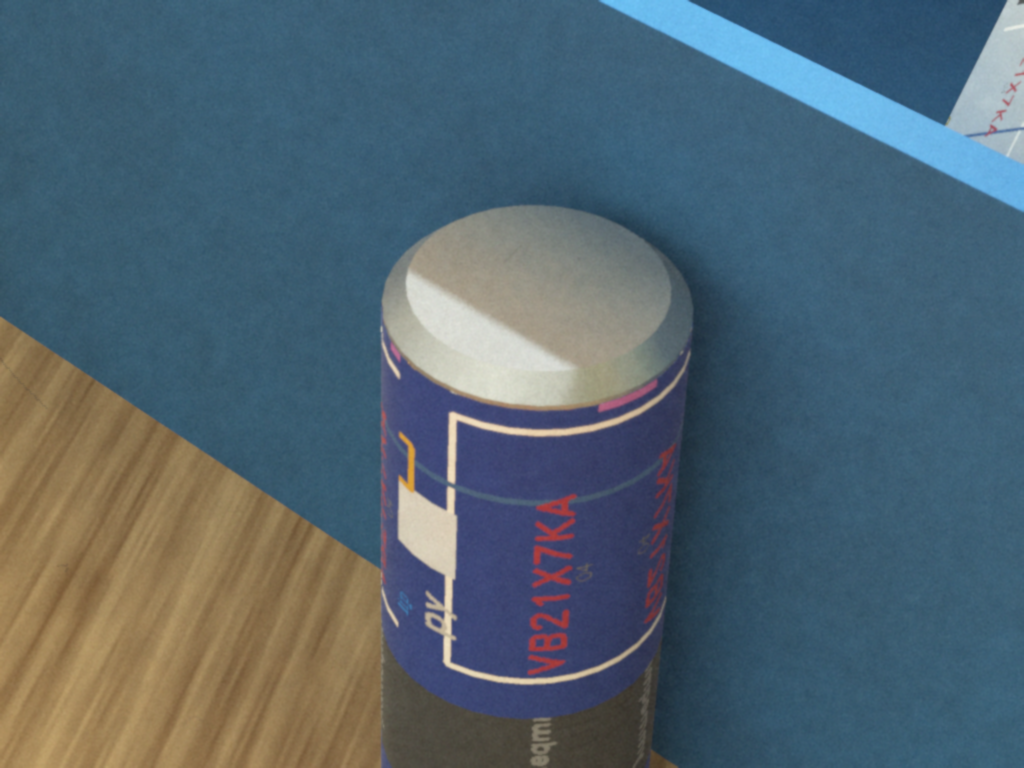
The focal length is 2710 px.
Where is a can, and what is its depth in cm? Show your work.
Position in the image: (527, 490)
Opposite edges: (381, 486), (676, 486)
Apparent size = 676 - 381 = 295 px
Actual size: about 5.2 cm
Distance = focal length * actual size / apparent size = 2710 * 5.2 / 295 = 47.8 cm
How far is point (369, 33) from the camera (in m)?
0.507
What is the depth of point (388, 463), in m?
0.473
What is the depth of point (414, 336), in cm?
45.0
